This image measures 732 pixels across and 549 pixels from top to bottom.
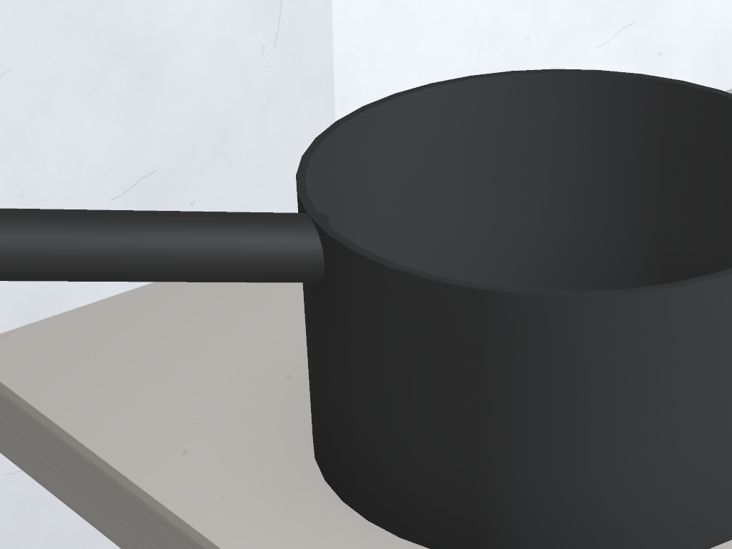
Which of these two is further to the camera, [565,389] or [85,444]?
[85,444]

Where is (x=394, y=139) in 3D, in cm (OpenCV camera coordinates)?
(0.9, -4.6, 95.6)

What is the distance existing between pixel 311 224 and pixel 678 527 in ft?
0.47

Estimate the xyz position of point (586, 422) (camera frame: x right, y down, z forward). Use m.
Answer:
(0.065, 0.044, 0.839)

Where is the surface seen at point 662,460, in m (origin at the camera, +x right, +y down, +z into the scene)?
(0.089, 0.056, 0.850)

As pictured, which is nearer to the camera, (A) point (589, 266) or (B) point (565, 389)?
(B) point (565, 389)

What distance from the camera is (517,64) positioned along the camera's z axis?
1.56 meters

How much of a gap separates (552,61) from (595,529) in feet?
2.44

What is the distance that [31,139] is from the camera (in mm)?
1382

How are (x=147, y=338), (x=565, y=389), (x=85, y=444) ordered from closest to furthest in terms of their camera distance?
1. (x=565, y=389)
2. (x=85, y=444)
3. (x=147, y=338)

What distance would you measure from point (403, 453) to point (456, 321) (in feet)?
0.18

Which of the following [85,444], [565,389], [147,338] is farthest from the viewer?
[147,338]

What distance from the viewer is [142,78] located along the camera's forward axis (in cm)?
141.0

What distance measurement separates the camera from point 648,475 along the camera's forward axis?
0.85 m

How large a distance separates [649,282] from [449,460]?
0.16 metres

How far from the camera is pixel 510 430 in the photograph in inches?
33.21

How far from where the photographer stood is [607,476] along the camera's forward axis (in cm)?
84.8

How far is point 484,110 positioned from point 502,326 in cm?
15.9

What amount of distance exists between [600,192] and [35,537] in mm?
574

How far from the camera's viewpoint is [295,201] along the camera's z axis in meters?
1.50

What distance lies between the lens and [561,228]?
992 mm

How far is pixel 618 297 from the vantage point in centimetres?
82.0
